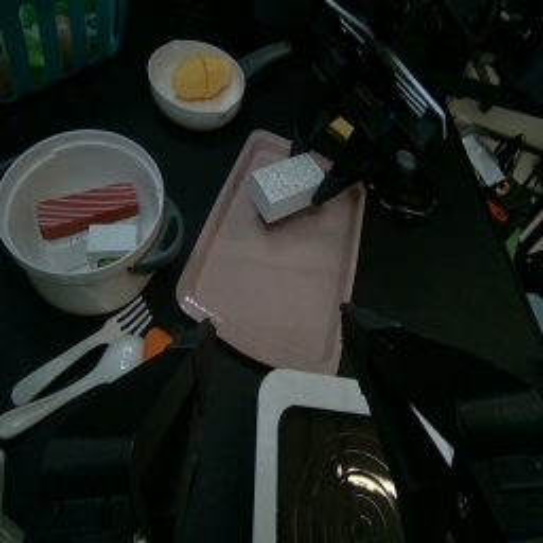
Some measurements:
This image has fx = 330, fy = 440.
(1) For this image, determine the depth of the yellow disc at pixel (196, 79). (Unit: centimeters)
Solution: Roughly 44.9 centimeters.
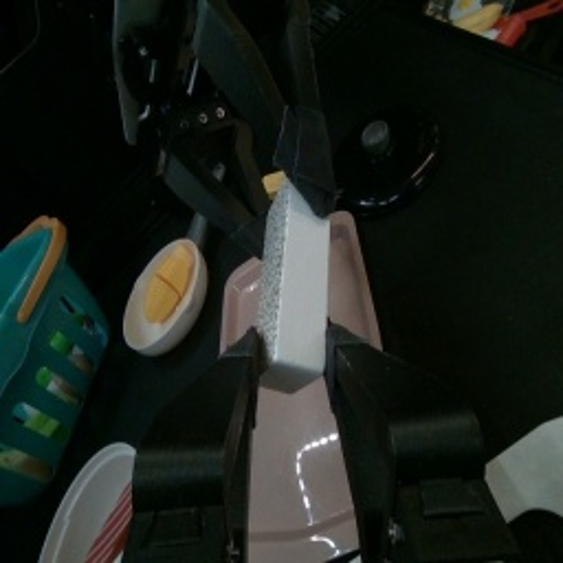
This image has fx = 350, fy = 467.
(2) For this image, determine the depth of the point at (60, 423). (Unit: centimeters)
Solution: Roughly 43.5 centimeters.
